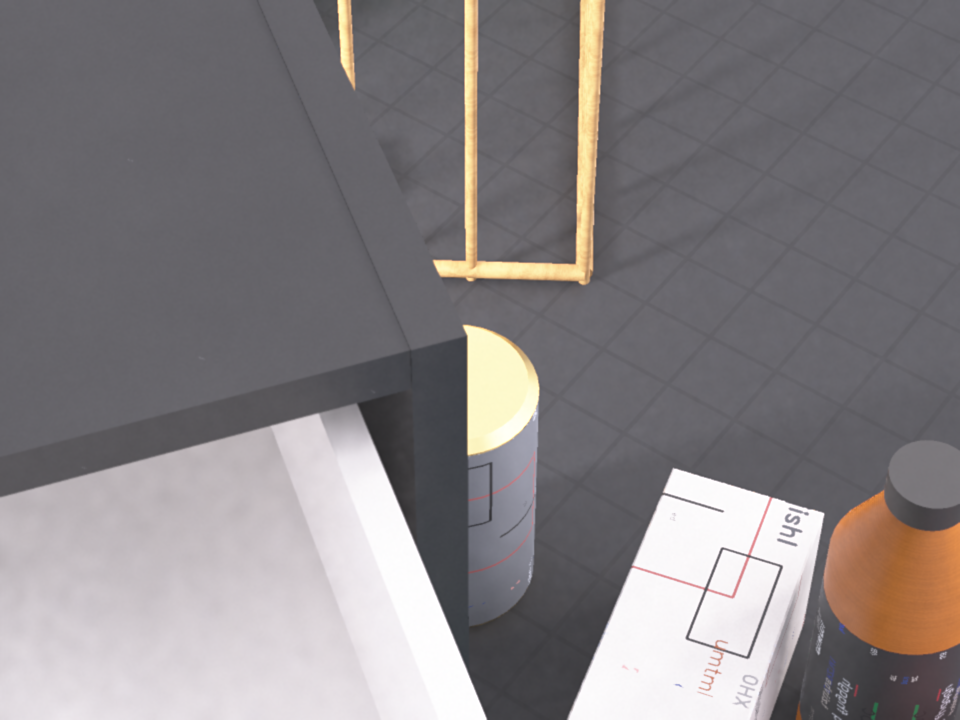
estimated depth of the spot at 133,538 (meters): 0.523
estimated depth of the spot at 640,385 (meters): 1.051
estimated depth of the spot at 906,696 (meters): 0.859
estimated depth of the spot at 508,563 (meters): 0.939
